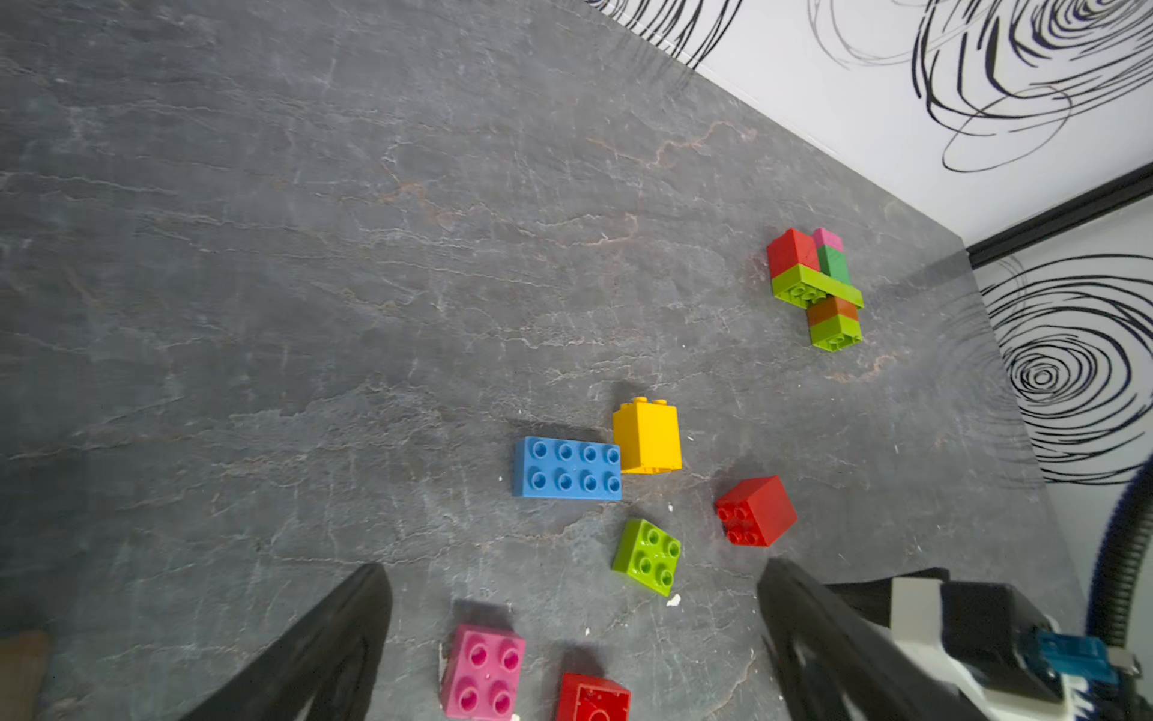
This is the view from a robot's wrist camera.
In the real scene, the pink brick located at (482, 674) and the blue brick located at (562, 469) are separated by 98 millimeters, point to point.
The distance between the camera and the blue brick located at (562, 469) comes out to 235 millimeters.
The real-world length of the blue brick located at (562, 469) comes to approximately 66 millimeters.
